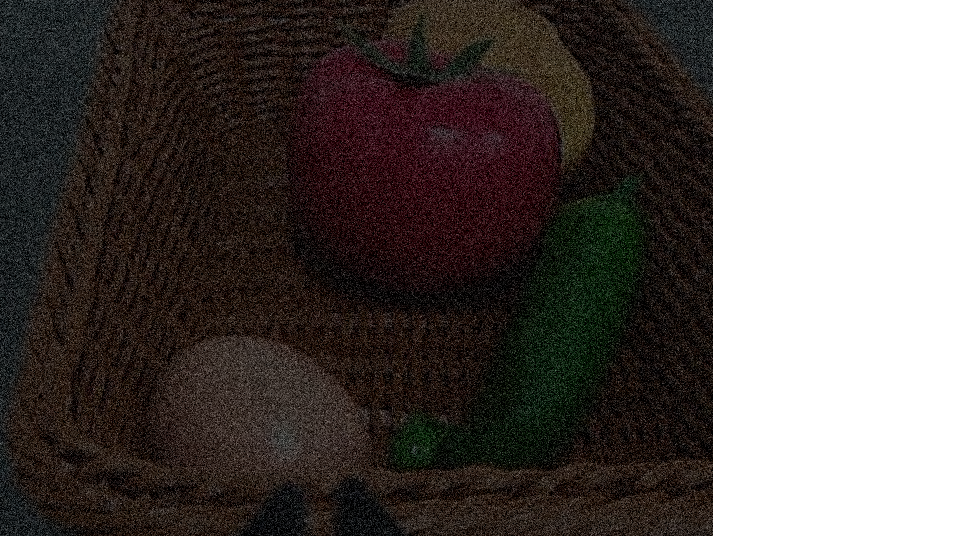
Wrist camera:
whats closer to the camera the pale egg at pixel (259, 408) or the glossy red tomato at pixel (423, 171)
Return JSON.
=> {"value": "pale egg"}
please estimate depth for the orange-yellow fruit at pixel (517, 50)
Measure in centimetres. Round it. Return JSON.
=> {"value_cm": 36}
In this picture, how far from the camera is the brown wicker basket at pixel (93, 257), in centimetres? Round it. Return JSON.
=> {"value_cm": 26}
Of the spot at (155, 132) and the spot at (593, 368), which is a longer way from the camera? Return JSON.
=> {"value": "spot at (155, 132)"}
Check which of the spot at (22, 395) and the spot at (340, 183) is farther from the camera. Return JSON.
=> {"value": "spot at (340, 183)"}
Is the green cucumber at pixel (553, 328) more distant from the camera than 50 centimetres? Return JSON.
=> {"value": false}
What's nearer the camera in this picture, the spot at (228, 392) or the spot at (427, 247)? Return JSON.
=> {"value": "spot at (228, 392)"}
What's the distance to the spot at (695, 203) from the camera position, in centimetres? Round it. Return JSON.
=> {"value_cm": 32}
